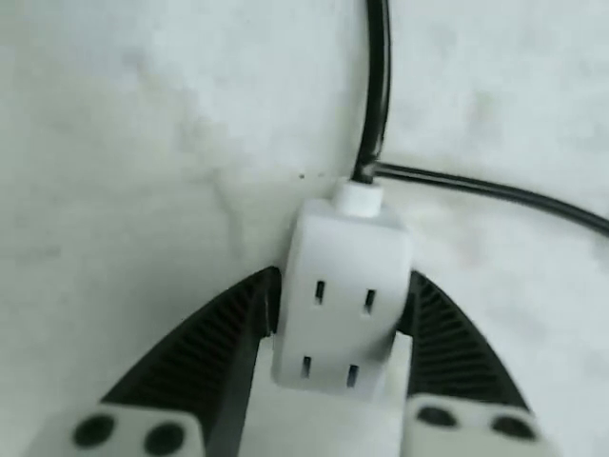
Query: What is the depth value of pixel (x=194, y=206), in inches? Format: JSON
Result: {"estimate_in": 5.5}
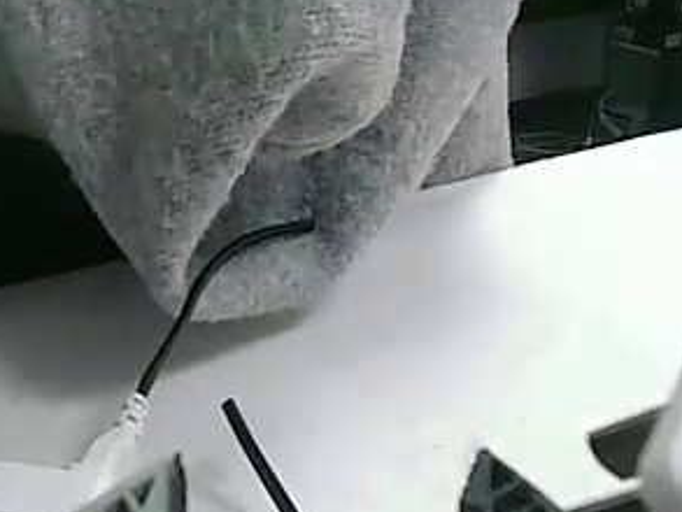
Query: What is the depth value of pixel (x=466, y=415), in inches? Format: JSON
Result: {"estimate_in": 12.7}
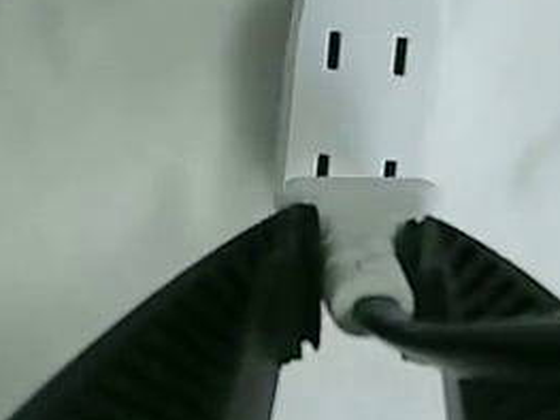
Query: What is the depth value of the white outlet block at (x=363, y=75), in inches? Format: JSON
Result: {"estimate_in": 6.3}
